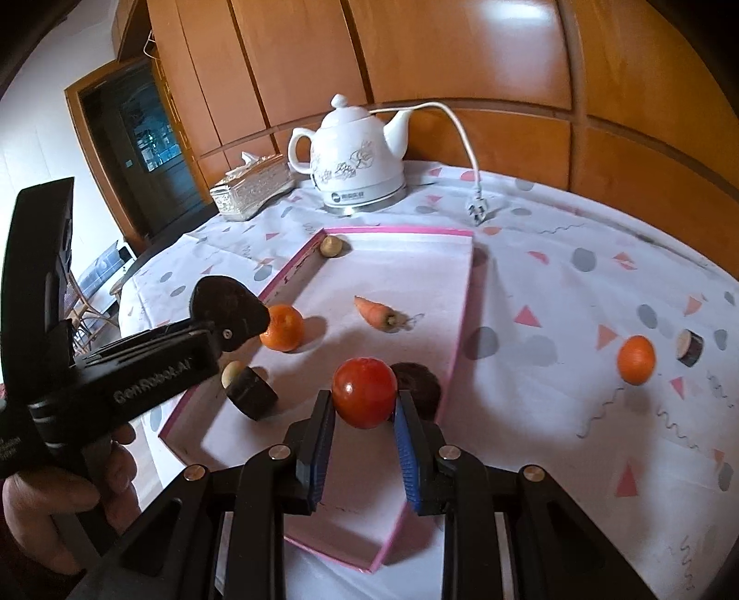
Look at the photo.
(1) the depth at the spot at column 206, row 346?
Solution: 9.7 cm
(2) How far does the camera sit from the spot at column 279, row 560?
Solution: 4.5 cm
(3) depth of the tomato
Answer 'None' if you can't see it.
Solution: 11.3 cm
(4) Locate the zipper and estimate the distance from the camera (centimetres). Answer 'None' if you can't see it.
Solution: None
